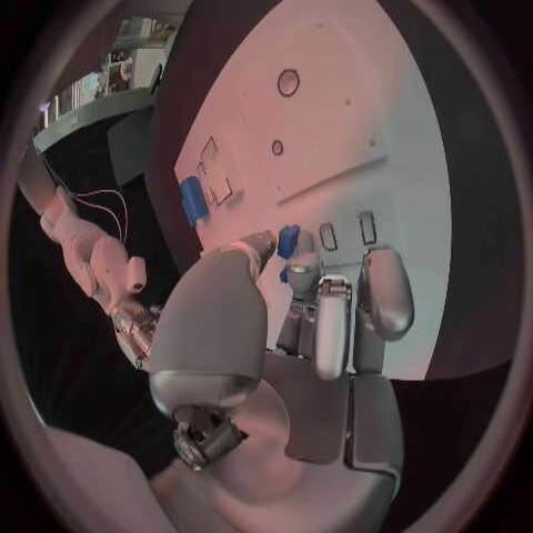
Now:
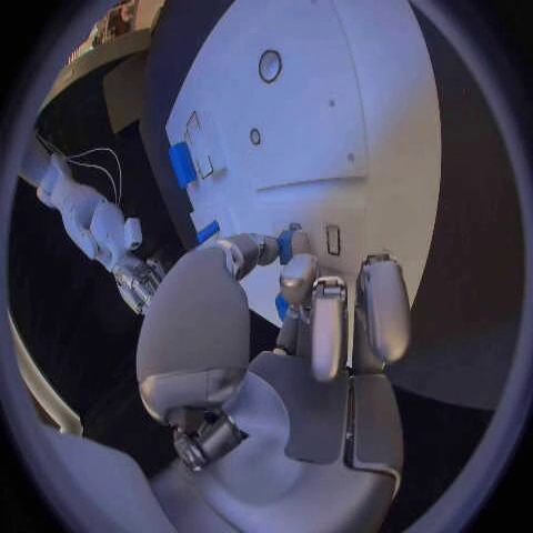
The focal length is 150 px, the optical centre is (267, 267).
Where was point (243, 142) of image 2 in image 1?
[264, 156]
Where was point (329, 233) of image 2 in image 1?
[362, 222]
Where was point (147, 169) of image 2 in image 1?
[152, 217]
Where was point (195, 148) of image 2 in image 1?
[210, 176]
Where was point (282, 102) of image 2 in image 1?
[302, 110]
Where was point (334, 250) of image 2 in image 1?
[370, 237]
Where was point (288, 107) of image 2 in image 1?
[308, 113]
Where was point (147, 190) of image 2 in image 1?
[152, 238]
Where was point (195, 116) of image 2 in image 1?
[212, 140]
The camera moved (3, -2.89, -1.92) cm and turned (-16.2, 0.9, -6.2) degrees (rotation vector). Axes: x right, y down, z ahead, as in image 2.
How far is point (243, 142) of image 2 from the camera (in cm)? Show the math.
Same point in image 1: (264, 156)
Lens distortion: too large to triangulate
Depth ≈ 12.9 cm
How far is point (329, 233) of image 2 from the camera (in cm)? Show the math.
Same point in image 1: (362, 222)
Lens distortion: too large to triangulate
Depth ≈ 12.2 cm
